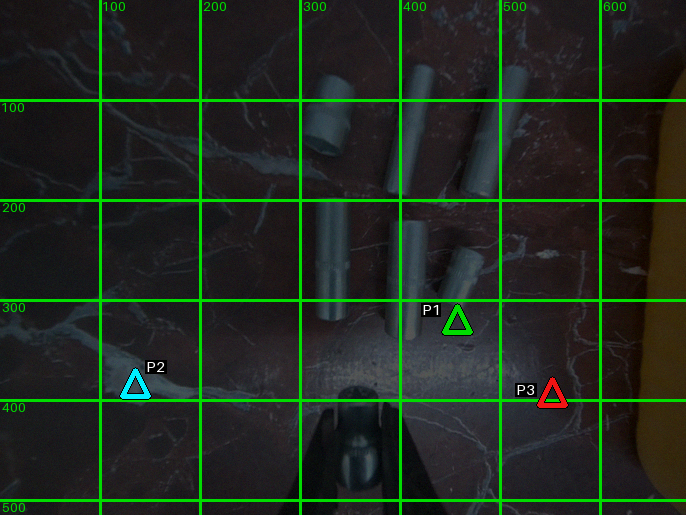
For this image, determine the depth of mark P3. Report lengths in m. 0.146
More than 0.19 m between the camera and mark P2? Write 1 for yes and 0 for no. 0
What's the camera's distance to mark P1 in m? 0.138
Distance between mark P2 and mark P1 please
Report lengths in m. 0.153
